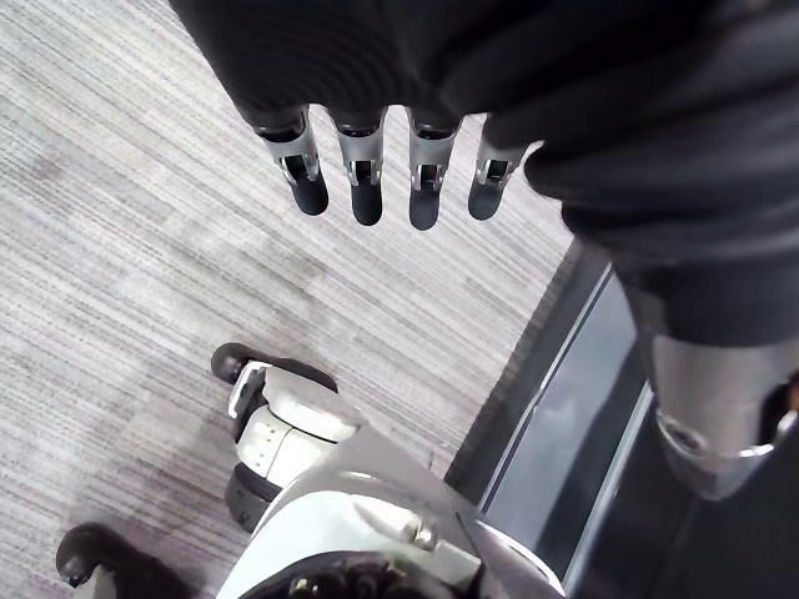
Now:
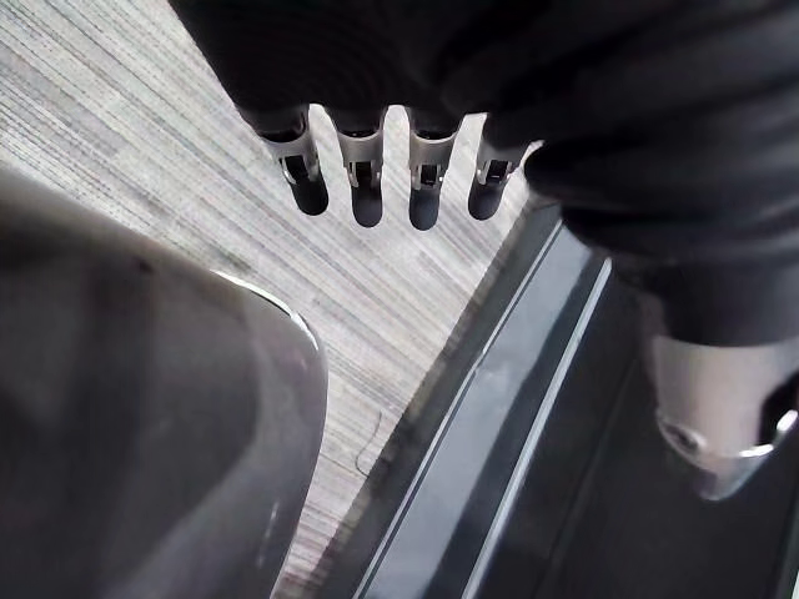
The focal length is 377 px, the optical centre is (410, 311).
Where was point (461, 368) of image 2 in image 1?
[520, 402]
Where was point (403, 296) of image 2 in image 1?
[451, 326]
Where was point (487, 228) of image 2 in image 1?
[543, 244]
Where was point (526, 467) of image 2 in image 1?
[603, 519]
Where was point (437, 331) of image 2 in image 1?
[492, 360]
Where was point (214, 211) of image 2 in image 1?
[255, 262]
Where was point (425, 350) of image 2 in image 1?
[478, 381]
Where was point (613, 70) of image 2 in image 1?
on the gripper
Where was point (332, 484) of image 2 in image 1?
hidden
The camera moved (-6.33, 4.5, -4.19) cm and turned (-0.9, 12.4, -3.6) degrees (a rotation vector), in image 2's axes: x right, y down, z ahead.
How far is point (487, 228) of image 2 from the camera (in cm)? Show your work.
Same point in image 1: (543, 244)
Lens distortion: small
Corrected for the turn = (543, 244) rotated by (0.9, -12.4, 3.6) degrees = (461, 247)
Disparity in x = 461 - 487 = -26 px
Pixels from centre = 461 - 410 = 51 px
Depth = (focal length * move right - pixels from centre * move ahead) / disparity = (377 * (-6.33) - 51 * (-4.19)) / (-26) = (-2386.41 - (-213.69)) / (-26) = -2172.72 / (-26) = 83.6 cm
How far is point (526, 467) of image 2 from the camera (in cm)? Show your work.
Same point in image 1: (603, 519)
Lens distortion: small
Corrected for the turn = (603, 519) rotated by (0.9, -12.4, 3.6) degrees = (496, 504)
Disparity in y = 504 - 467 = 37 px
Pixels from centre = 504 - 311 = 193 px
Depth = (focal length * move down - pixels from centre * move ahead) / disparity = (377 * 4.5 - 193 * (-4.19)) / 37 = (1696.5 - (-808.67)) / 37 = 2505.17 / 37 = 67.7 cm
